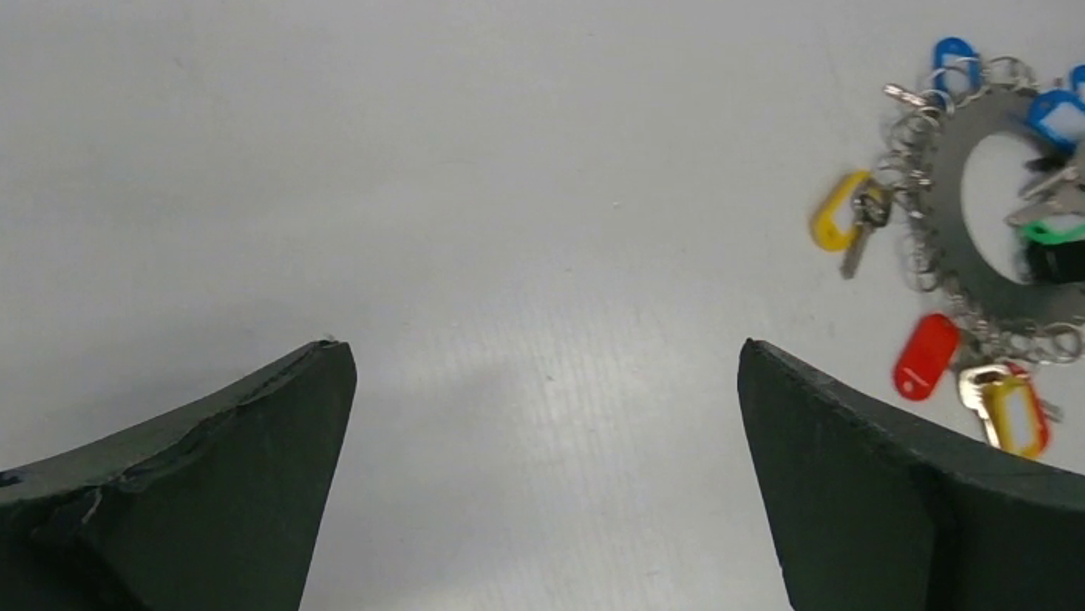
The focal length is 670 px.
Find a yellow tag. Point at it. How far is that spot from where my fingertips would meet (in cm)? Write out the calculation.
Where the fingertips would meet: pixel (542, 357), depth ≈ 14.9 cm
Yellow tag: pixel (832, 237), depth ≈ 33.4 cm
Ahead = object depth - fingertip depth = 33.4 - 14.9 = 18.5 cm
Right of the fingertips ≈ 14.3 cm
Down from the fingertips ≈ -3.7 cm
Straight-line distance = sqrt(ahead^2 + right^2 + down^2) = sqrt(18.5^2 + 14.3^2 + (-3.7)^2) = 23.7 cm
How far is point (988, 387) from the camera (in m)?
0.34
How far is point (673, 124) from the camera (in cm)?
32.3
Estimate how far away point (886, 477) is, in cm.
8.4
